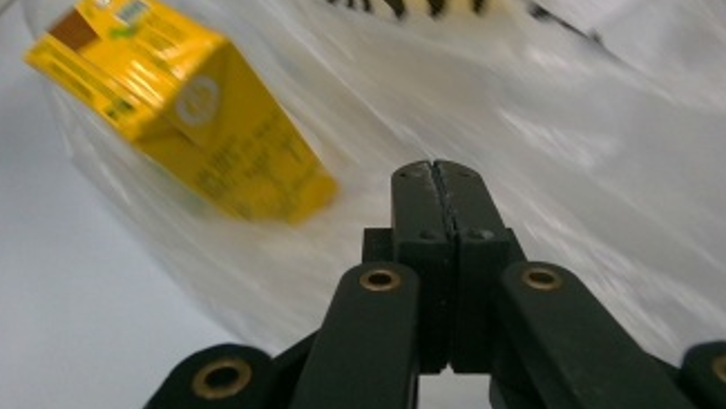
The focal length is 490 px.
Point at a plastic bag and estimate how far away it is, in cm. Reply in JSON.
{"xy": [452, 48], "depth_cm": 25.7}
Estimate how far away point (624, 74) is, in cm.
22.9
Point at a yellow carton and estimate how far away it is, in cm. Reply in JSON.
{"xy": [153, 70], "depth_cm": 13.6}
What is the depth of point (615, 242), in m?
0.20
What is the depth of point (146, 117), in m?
0.13
